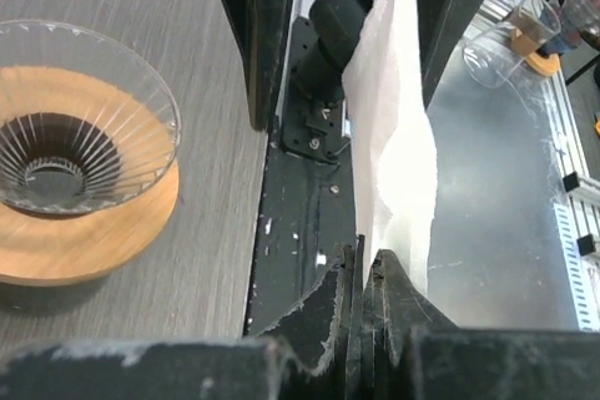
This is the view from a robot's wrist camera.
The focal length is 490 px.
### Horizontally speaking, is the coffee filter near 393,143 between the dripper near 69,100 and the right edge of the image?
yes

### Is there more horizontal room between the coffee filter near 393,143 and the left edge of the photo than between it and the right edge?
yes

### If one arm comes in from the left edge of the photo and another from the right, which arm is farther from the dripper near 69,100, right or left?
right

